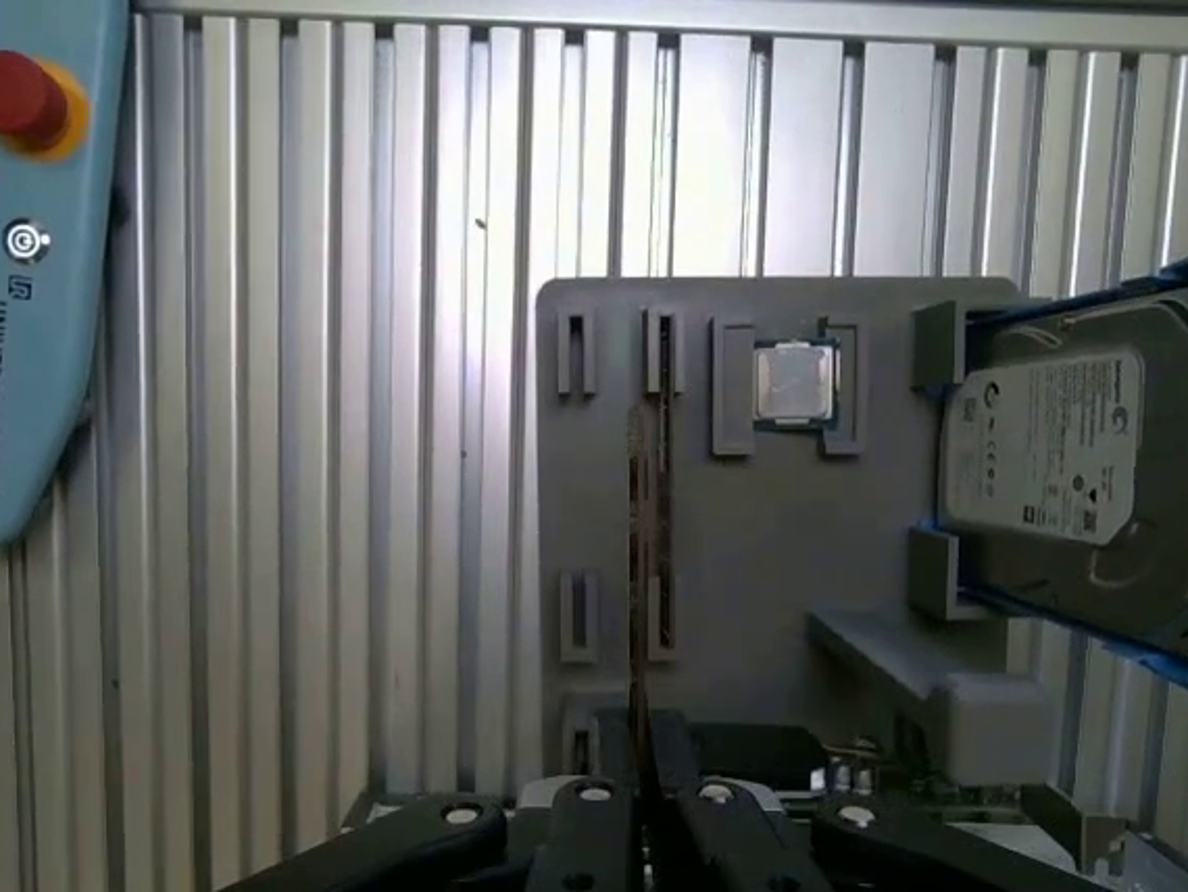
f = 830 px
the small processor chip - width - 33 mm
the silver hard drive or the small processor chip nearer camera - the silver hard drive
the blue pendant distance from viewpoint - 316 mm
